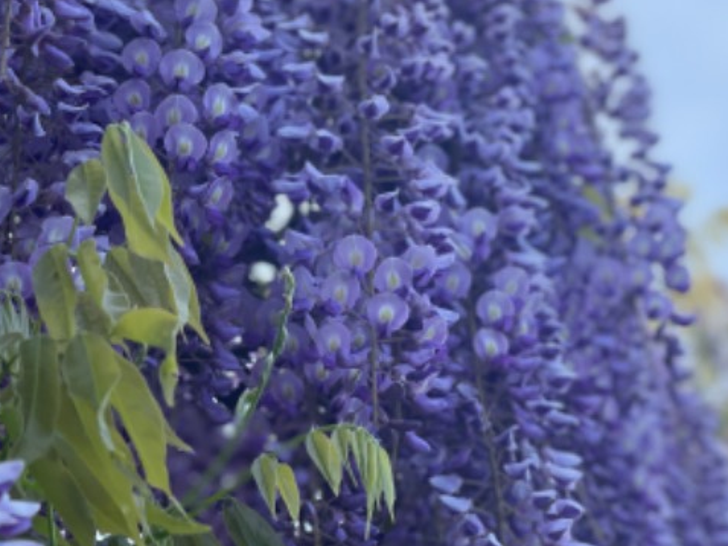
Prompt: How long is the green leaflet @ (139, 192) from one end to the other? Reply in plain English.
Response: My estimate is 6.0cm.

Prompt: Please, the length of the green leaf @ (145, 426)? Reply in plain English.
Response: Looks like 6.1cm.

Prompt: Check whether the width of the green leaflet @ (139, 192) is under 1cm.
Response: No.

Prompt: Using depth, how far is the green leaf @ (145, 426) from the green leaflet @ (139, 192)? Reply in plain English.
Response: approx 11.2cm

